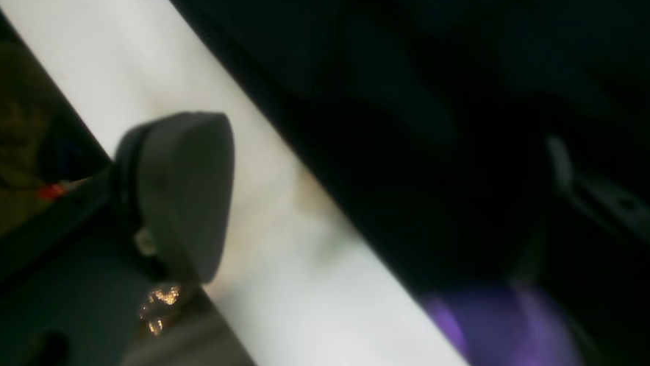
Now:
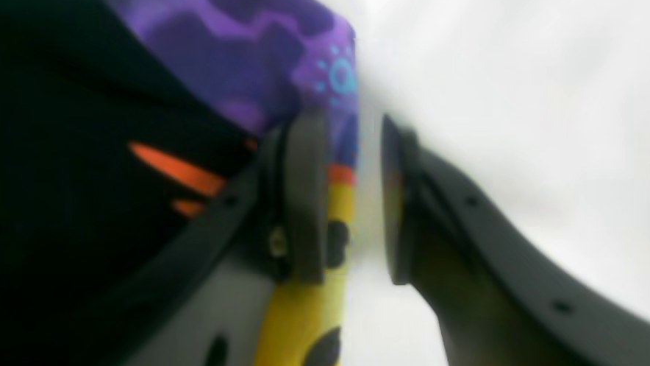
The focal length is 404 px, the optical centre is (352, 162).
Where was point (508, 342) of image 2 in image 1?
on the gripper
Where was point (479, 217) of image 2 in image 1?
on the gripper
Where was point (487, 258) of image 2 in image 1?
on the gripper
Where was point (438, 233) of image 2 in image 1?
on the gripper
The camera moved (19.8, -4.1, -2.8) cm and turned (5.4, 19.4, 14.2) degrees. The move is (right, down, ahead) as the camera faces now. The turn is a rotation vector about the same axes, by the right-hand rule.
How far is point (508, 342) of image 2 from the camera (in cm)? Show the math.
Same point in image 1: it moves with the camera, so can't triangulate
Estimated depth ≈ 6.1 cm
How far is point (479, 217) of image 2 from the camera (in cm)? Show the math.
Same point in image 1: it moves with the camera, so can't triangulate
Estimated depth ≈ 7.6 cm
